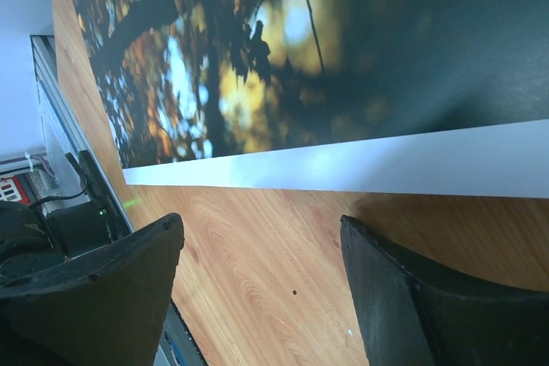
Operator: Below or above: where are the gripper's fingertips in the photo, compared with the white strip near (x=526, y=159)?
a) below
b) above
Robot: a
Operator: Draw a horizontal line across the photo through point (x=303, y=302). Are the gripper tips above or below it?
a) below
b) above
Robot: b
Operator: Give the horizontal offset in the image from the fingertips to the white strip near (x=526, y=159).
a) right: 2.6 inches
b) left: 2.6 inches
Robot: a
